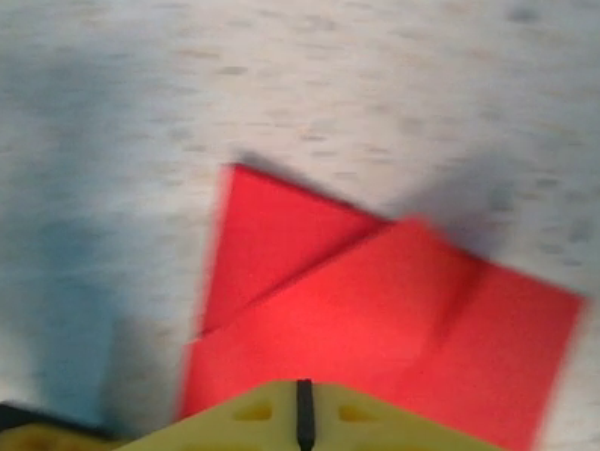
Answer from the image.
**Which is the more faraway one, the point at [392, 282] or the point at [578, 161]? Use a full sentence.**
In this photo, of the point at [392, 282] and the point at [578, 161], the more distant one is the point at [392, 282].

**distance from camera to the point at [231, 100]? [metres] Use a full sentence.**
In camera coordinates, the point at [231, 100] has a depth of 0.163m.

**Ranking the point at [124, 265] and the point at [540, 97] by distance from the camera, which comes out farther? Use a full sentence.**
From the camera's viewpoint, the farther of the point at [124, 265] and the point at [540, 97] is the point at [124, 265].

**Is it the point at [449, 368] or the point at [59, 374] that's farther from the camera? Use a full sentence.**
Of the pair the point at [449, 368] and the point at [59, 374], the one farther out is the point at [59, 374].

